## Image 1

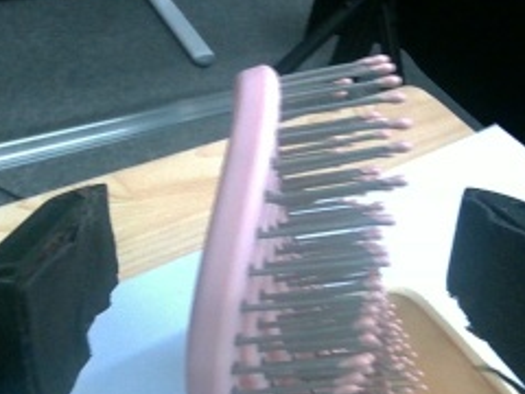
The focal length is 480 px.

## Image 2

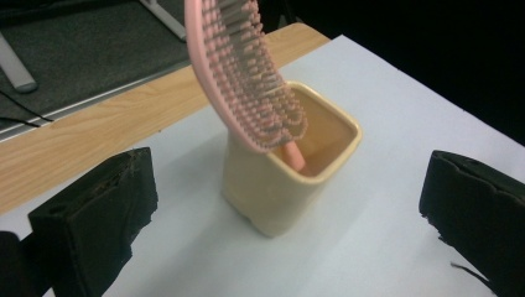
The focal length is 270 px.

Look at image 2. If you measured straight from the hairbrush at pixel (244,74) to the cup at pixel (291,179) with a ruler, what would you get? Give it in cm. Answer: 7.1 centimeters
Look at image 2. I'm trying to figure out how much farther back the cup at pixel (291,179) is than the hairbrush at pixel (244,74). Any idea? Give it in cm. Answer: 3.1 centimeters
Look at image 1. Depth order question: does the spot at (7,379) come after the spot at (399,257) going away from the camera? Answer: no
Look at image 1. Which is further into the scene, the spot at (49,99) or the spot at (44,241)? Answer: the spot at (49,99)
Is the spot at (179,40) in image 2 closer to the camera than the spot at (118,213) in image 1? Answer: no
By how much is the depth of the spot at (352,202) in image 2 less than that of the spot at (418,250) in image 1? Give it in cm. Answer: 5.1 centimeters
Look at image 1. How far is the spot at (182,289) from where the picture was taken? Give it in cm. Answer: 28.0 centimeters
